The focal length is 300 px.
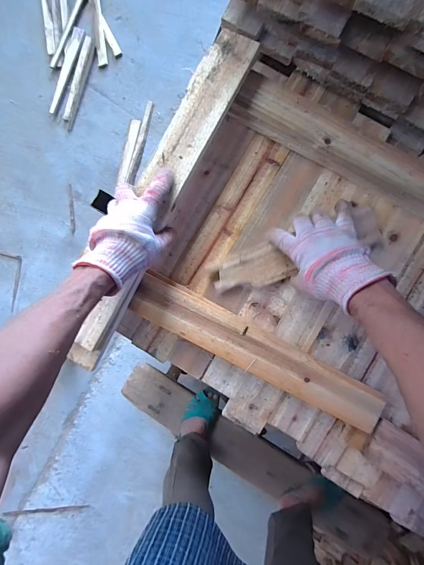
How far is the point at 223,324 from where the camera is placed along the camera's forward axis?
0.450m

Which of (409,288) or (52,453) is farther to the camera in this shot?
(52,453)

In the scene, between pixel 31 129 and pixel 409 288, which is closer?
pixel 409 288

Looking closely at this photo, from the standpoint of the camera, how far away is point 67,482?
5.196 ft

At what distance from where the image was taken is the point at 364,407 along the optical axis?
0.434 m

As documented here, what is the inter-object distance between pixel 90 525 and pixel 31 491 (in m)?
0.374

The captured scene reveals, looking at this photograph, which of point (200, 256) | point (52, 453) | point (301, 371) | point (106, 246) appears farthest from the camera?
point (52, 453)

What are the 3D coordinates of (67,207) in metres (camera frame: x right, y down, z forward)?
(-0.770, -0.397, 1.612)

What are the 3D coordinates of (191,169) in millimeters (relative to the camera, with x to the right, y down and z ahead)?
(-28, -160, 427)

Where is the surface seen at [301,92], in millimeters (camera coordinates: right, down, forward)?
(145, -308, 493)

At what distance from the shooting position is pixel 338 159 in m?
0.462

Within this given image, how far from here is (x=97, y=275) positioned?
1.090 feet

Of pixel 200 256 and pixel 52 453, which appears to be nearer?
pixel 200 256

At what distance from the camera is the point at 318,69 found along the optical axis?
46.5 centimetres

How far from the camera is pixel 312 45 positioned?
443mm

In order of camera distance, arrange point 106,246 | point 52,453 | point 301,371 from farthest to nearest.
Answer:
point 52,453
point 301,371
point 106,246

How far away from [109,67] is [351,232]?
1.839 m

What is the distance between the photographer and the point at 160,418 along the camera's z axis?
3.525 ft

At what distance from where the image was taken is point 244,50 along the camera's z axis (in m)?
0.433

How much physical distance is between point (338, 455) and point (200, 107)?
0.559 meters

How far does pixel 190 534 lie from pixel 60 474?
1.421m

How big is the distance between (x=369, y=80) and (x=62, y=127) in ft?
5.447

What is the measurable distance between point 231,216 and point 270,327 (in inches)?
7.40
